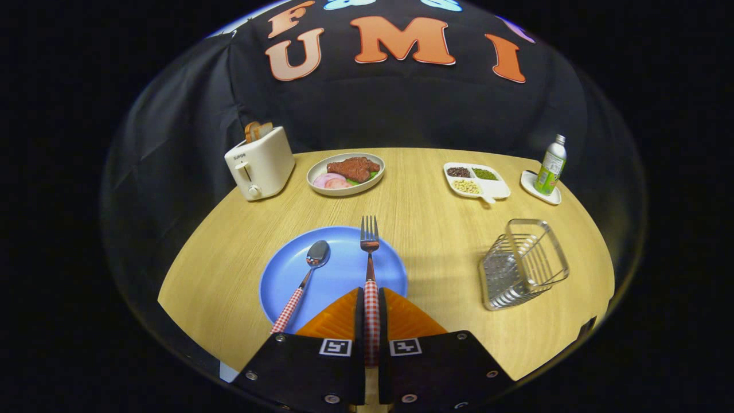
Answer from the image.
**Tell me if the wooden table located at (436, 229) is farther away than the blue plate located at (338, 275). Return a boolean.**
True

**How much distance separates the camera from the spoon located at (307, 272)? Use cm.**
25.5 cm, roughly.

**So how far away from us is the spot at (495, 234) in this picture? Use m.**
Looks like 0.281 m.

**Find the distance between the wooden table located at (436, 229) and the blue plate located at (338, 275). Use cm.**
Around 18.2 cm, point to point.

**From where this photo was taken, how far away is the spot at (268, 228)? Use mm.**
It's roughly 352 mm from the lens.

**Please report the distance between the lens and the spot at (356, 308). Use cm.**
I'd say 10.7 cm.

